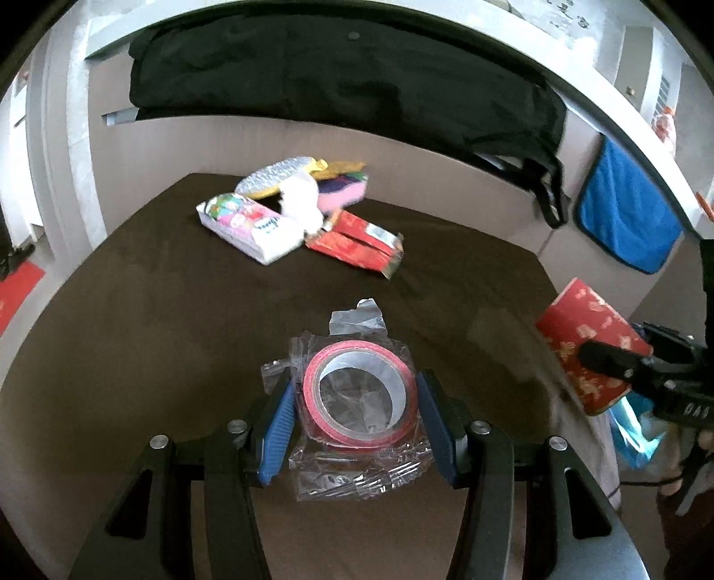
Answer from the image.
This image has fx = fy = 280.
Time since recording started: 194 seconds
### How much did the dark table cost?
The photo doesn't show what the table cost, so I can't tell.

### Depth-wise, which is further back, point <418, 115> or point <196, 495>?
point <418, 115>

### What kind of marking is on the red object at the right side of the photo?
A pale, gold-toned printed pattern

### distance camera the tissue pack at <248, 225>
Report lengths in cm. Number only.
23.1

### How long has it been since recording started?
It has been 194 seconds since recording started.

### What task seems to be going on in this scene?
Grippers seem to be picking up and moving small items at a table.

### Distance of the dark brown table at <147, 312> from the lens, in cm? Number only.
16.9

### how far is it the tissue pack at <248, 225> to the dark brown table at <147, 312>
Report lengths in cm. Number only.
11.9

